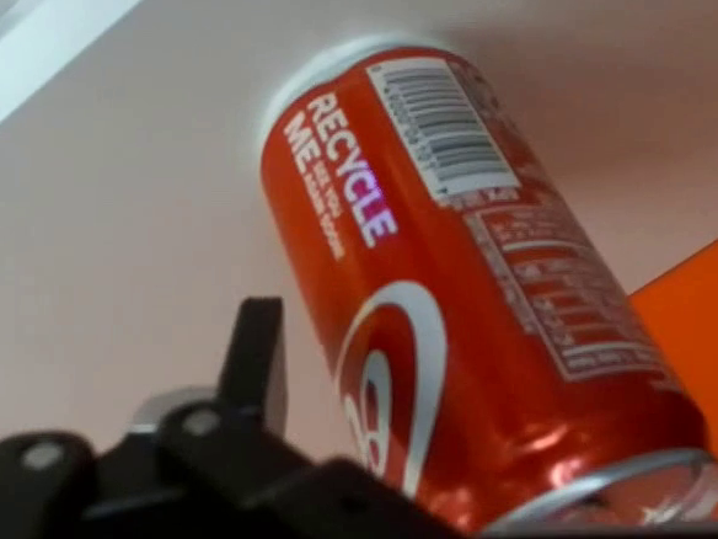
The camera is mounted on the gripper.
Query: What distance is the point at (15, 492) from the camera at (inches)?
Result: 3.9 in
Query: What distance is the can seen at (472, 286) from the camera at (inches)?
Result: 5.7 in
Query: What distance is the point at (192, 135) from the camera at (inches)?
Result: 7.5 in
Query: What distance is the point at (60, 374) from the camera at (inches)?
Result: 9.2 in
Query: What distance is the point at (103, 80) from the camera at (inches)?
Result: 6.9 in
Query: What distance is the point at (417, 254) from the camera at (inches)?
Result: 6.0 in
